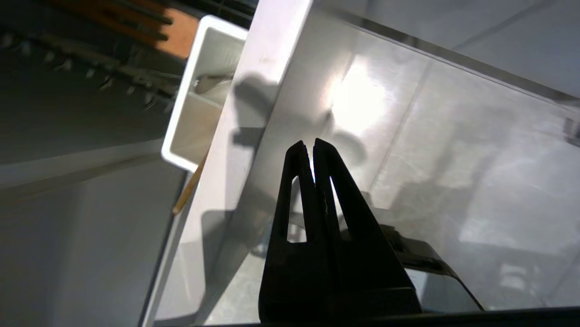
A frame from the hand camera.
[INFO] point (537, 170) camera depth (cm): 79
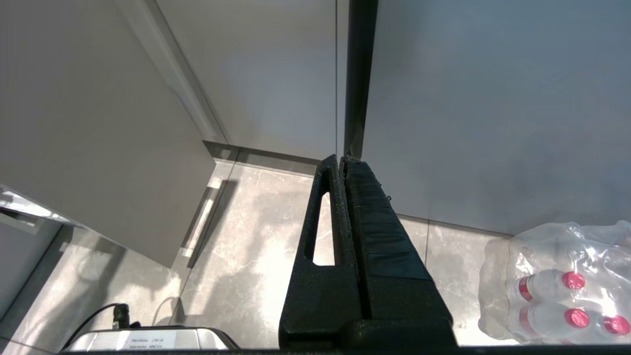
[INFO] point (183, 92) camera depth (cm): 74
